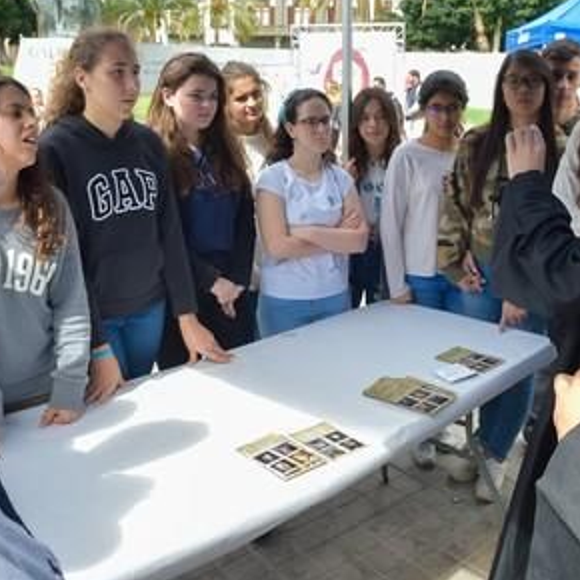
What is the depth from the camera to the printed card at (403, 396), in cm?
216.6
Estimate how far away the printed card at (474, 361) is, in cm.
249.4
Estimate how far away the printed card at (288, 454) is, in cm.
179.4
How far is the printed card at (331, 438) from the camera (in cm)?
188.5
